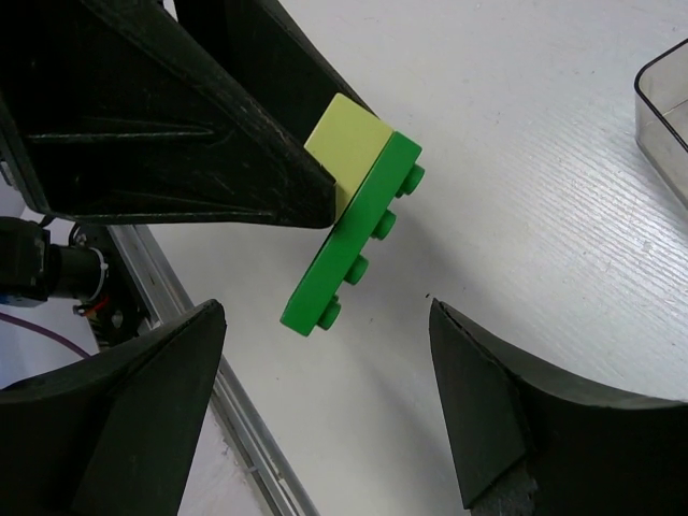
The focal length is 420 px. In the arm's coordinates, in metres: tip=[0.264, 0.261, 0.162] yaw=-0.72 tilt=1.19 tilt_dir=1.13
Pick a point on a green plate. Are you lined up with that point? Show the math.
Green plate: pixel (355, 253)
Where the gripper would land if lowered vertically: (462, 332)
Gap right in the image ≈ 0.026 m (measured parallel to the ground, though from here the point appears left of the landing spot)
Gap up in the image ≈ 0.013 m
Image right, in the arm's axes = (cos(yaw), sin(yaw)) = (cos(-0.72), sin(-0.72)) = (0.752, -0.659)
Image up, in the arm's axes = (-sin(yaw), cos(yaw)) = (0.659, 0.752)
Move = gap right × image right + gap up × image up = 0.026 × (0.752, -0.659) + 0.013 × (0.659, 0.752) = (0.028, -0.007) m
Target = tip + move = (0.264, 0.261) + (0.028, -0.007) = (0.292, 0.254) m
Length of the move = √(0.028² + (-0.007)²) = 0.029 m
Lined up (within 0.02 m)? 0.029 ≥ 0.02, so no
